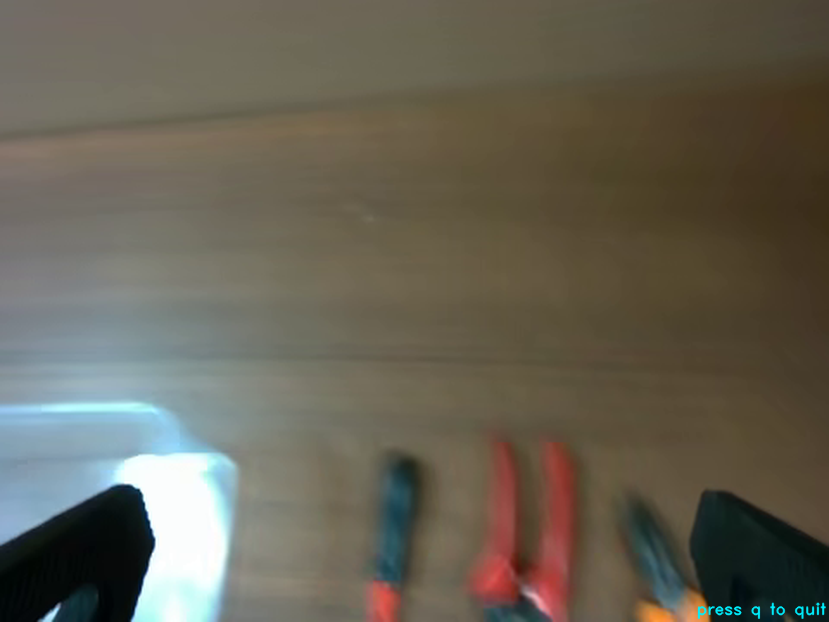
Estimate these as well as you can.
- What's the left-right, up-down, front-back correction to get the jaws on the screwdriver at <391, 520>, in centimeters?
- 2.1 cm left / 19.3 cm down / 19.0 cm forward.
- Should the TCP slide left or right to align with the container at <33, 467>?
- Left.
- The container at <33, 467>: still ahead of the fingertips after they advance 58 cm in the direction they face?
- No.
